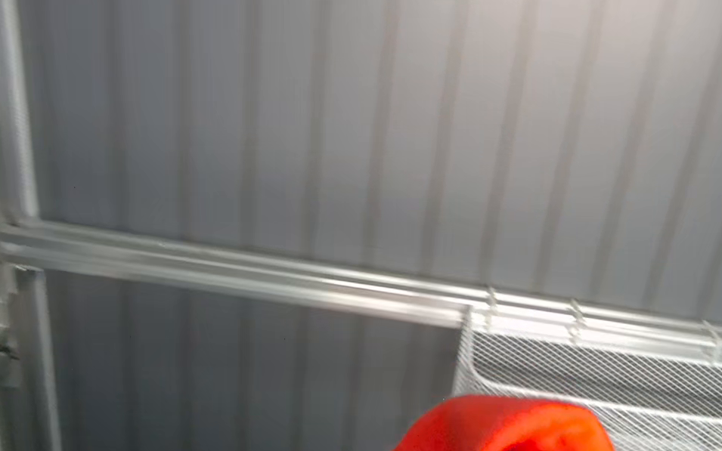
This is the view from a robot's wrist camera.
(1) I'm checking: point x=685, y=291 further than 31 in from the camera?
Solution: No
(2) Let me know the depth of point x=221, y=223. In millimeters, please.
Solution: 522
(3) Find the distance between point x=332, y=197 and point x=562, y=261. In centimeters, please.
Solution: 22.7
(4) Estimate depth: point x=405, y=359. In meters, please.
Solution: 0.534
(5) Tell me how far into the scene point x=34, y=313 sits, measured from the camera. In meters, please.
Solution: 0.577
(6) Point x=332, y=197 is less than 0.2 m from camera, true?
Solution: No
